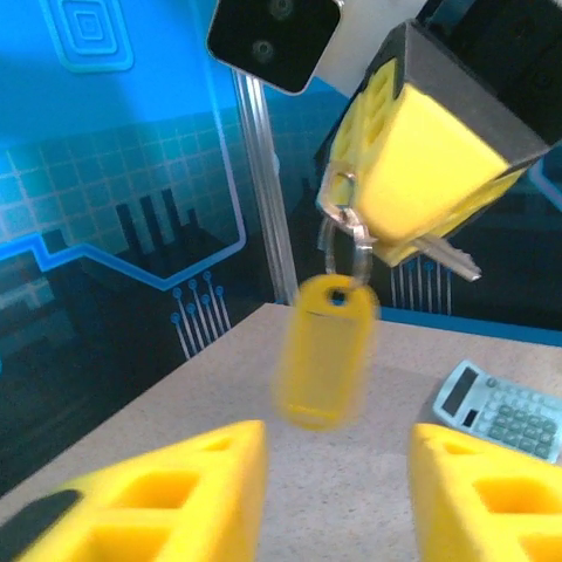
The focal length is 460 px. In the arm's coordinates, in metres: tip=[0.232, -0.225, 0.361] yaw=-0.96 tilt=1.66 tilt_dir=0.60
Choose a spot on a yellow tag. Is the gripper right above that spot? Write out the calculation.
Yellow tag: pixel (324, 353)
Going straight down, the gripper lands: below the image
Error right in the image ≈ -0.005 m
Error up in the image ≈ 0.046 m
Image right, in the arm's axes = (cos(yaw), sin(yaw)) = (cos(-0.96), sin(-0.96)) = (0.574, -0.819)
Image up, in the arm's axes = (-sin(yaw), cos(yaw)) = (0.819, 0.574)
Move = error right * image right + error up * image up = -0.005 * (0.574, -0.819) + 0.046 * (0.819, 0.574) = (0.035, 0.030) m
Goal = tip + move = (0.232, -0.225) + (0.035, 0.030) = (0.267, -0.195) m
Length of the move = sqrt(0.035^2 + 0.030^2) = 0.046 m
Lined up (within 0.02 m)? 0.046 >= 0.02, so no
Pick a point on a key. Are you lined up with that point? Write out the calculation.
Key: pixel (449, 258)
Going straight down, the gripper lands: below the image
Error right in the image ≈ 0.034 m
Error up in the image ≈ 0.049 m
Image right, in the arm's axes = (cos(yaw), sin(yaw)) = (cos(-0.96), sin(-0.96)) = (0.574, -0.819)
Image up, in the arm's axes = (-sin(yaw), cos(yaw)) = (0.819, 0.574)
Move = error right * image right + error up * image up = 0.034 * (0.574, -0.819) + 0.049 * (0.819, 0.574) = (0.060, 0.000) m
Goal = tip + move = (0.232, -0.225) + (0.060, 0.000) = (0.292, -0.225) m
Length of the move = sqrt(0.060^2 + 0.000^2) = 0.060 m
Lined up (within 0.02 m)? 0.060 >= 0.02, so no
